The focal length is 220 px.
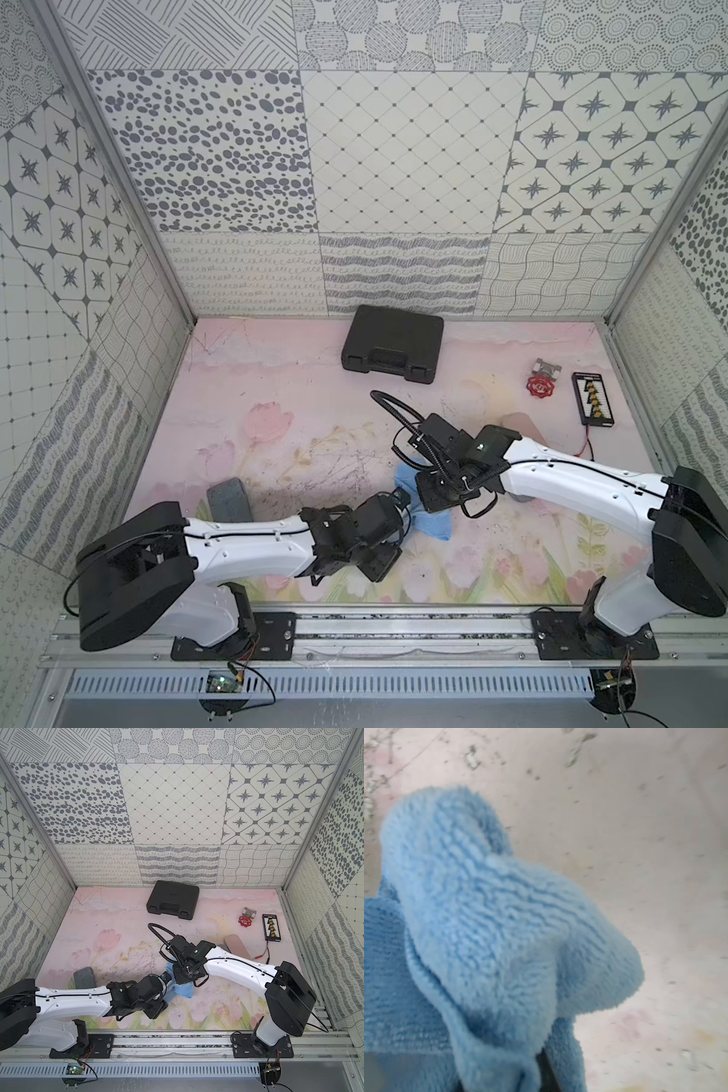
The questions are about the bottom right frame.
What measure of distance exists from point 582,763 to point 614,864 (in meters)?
0.062

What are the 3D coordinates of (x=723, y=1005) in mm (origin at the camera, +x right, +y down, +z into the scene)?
(119, 62, 184)

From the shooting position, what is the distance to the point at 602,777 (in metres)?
0.146

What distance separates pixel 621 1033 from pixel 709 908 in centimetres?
10.4

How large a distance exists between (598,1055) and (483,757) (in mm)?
223

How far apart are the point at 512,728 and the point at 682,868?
135 mm

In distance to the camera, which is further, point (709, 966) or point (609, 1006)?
point (709, 966)

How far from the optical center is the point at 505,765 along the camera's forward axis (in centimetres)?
14.2

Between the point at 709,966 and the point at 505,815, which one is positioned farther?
the point at 709,966

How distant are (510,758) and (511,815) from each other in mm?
33

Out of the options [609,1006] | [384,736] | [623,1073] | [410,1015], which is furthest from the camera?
[623,1073]

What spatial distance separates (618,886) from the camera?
162mm

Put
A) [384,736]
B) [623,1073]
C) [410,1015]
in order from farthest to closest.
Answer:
[623,1073] > [384,736] > [410,1015]

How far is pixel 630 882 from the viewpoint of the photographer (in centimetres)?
16.1

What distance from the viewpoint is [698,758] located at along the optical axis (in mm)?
147

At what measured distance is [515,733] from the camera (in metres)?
0.138

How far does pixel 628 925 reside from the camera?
0.553ft

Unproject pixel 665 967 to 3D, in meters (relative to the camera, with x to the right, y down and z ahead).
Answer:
(0.081, 0.037, 0.176)

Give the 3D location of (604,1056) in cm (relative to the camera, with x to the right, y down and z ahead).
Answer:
(4.4, 10.9, 19.3)

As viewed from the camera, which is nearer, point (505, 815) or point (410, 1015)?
point (410, 1015)

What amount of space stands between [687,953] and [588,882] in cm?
8.1

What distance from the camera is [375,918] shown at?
6.3cm

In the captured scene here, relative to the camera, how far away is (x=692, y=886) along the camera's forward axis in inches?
6.44
